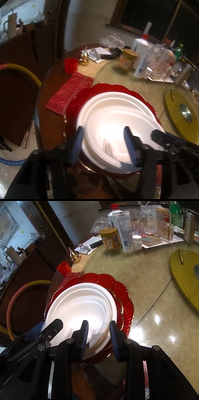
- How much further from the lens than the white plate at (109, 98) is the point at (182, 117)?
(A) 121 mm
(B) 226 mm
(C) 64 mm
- A
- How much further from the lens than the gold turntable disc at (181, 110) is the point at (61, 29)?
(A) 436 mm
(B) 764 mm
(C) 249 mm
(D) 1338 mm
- B
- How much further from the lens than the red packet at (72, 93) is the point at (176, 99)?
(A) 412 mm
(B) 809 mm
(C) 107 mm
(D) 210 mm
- C
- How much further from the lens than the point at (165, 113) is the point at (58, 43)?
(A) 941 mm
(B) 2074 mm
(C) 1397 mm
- A
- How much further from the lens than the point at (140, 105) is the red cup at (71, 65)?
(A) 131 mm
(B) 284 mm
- A
